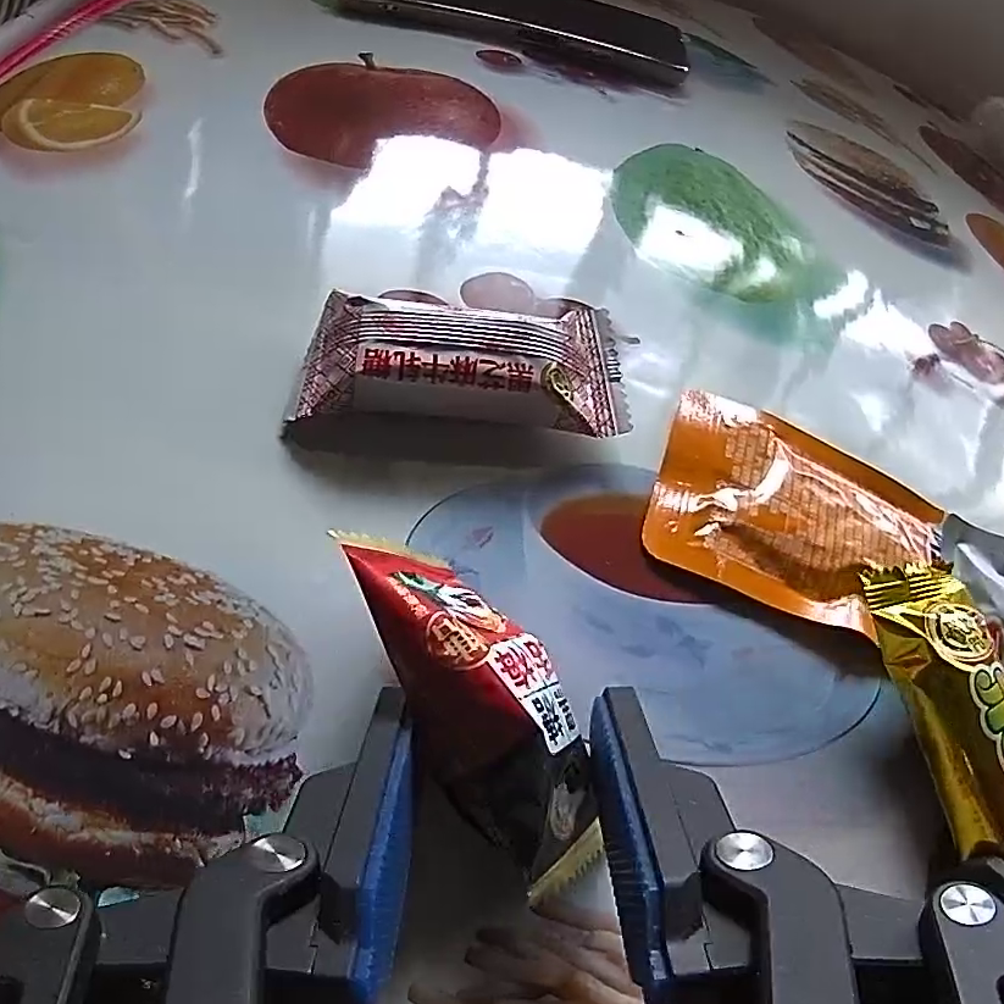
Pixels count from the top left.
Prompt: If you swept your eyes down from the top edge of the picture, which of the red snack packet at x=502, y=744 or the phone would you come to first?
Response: the phone

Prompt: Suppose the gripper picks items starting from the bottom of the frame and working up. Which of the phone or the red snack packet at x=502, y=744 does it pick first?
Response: the red snack packet

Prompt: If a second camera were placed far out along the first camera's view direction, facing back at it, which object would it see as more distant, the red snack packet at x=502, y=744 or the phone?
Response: the red snack packet

